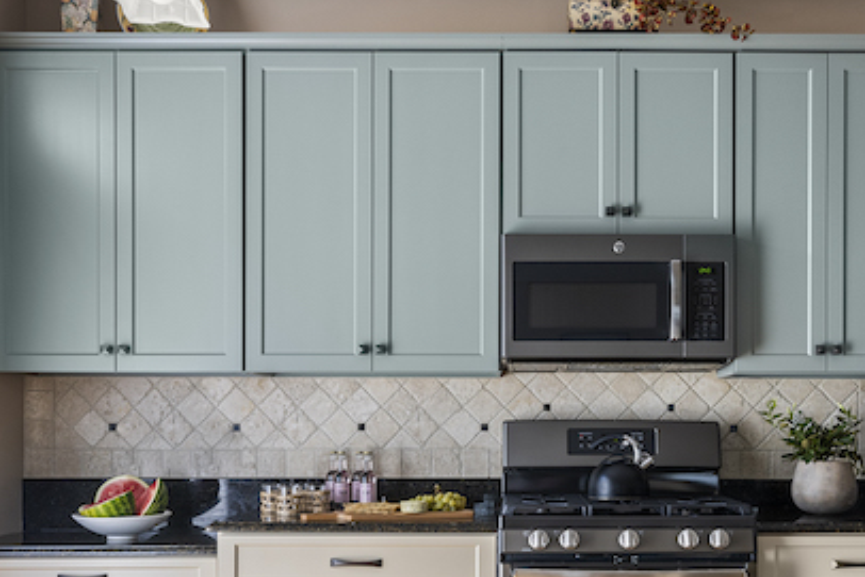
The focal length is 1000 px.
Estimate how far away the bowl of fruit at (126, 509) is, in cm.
313.1
